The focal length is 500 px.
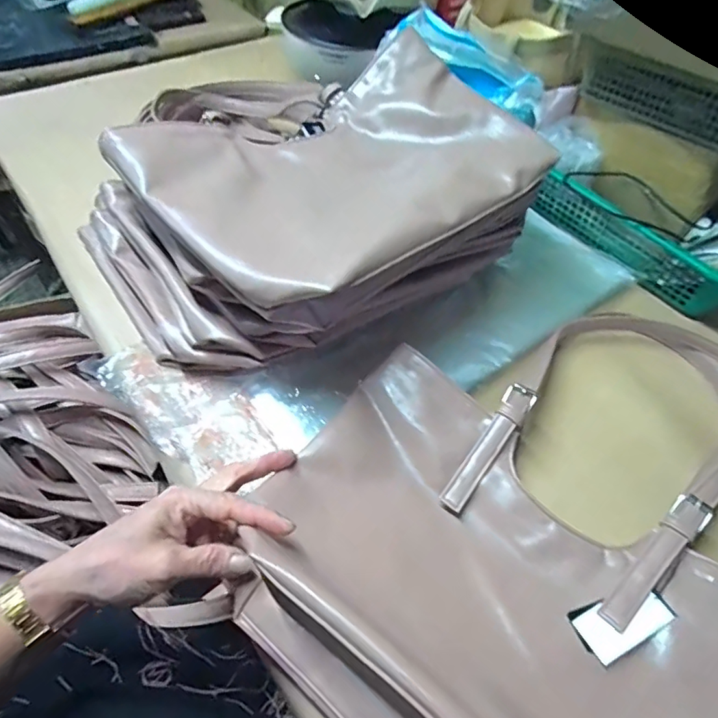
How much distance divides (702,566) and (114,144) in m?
0.593

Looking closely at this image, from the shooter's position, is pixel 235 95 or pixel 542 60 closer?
pixel 542 60

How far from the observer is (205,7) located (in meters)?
1.219

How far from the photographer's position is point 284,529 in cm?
33.8

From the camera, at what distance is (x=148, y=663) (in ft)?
1.327

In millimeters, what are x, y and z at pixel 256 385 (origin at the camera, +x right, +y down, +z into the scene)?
(-98, 25, 478)

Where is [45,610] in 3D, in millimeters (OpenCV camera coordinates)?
(-188, 151, 302)

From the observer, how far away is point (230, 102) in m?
0.771

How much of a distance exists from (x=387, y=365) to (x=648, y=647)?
11.38 inches

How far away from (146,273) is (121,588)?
1.049 ft

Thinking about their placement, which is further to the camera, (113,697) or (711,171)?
(711,171)

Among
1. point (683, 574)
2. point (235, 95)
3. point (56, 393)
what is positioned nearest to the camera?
point (683, 574)

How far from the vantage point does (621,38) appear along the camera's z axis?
581 mm

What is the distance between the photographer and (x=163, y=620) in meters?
0.459

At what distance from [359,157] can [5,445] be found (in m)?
0.483

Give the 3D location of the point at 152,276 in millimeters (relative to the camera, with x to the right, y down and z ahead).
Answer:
(-210, -84, 512)

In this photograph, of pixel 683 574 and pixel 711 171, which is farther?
pixel 711 171

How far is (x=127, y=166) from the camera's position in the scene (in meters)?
0.435

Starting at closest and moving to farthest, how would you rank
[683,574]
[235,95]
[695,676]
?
[695,676]
[683,574]
[235,95]

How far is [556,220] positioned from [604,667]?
525 millimetres

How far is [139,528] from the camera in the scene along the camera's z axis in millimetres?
325

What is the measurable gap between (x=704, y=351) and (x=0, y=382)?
753mm

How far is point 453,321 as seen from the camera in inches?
22.48
